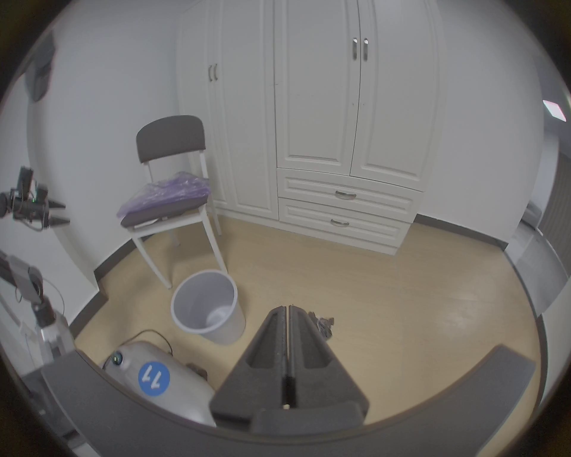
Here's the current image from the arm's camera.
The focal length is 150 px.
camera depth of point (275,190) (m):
0.936
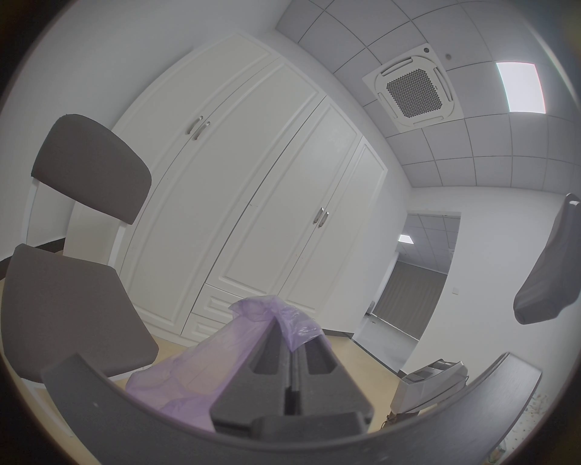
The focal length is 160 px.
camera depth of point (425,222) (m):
3.087
